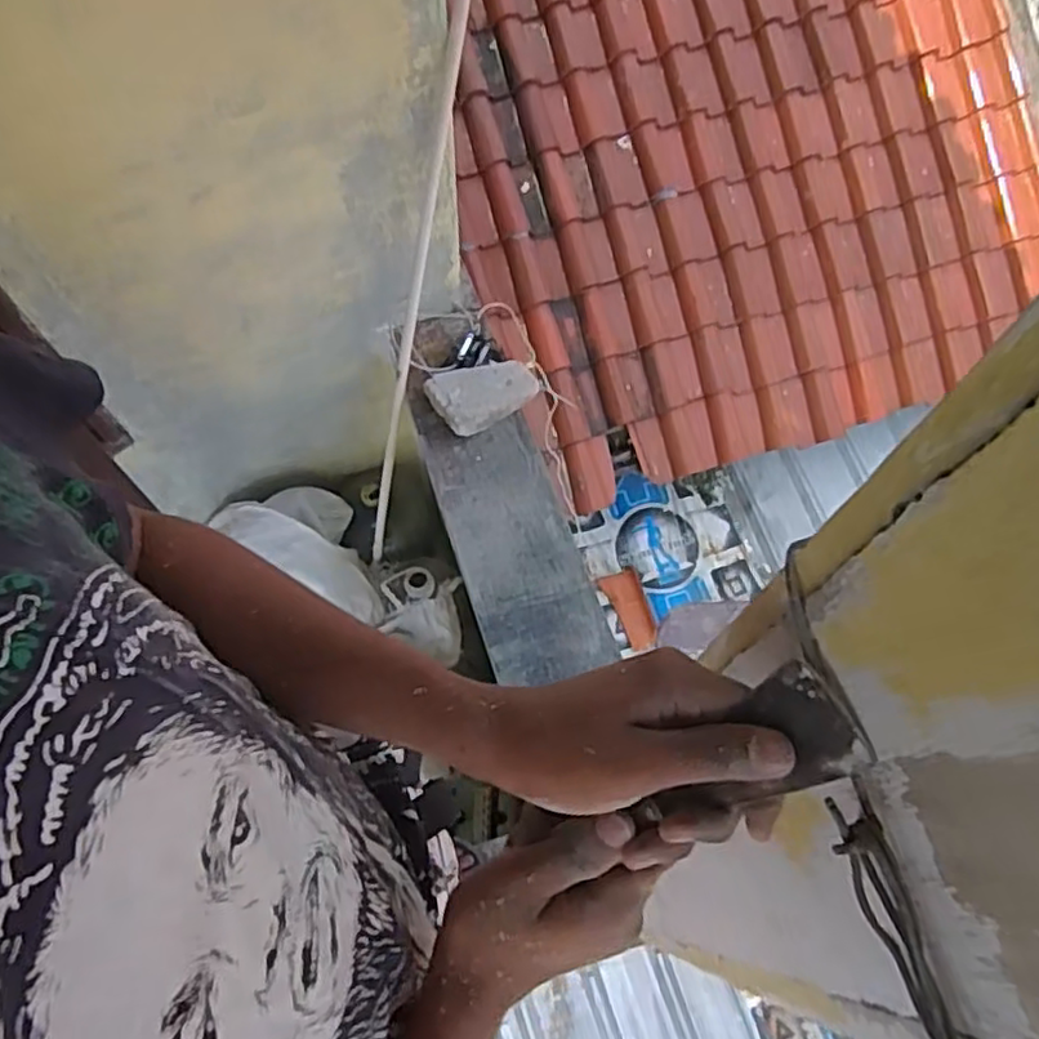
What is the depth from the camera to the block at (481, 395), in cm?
162.8
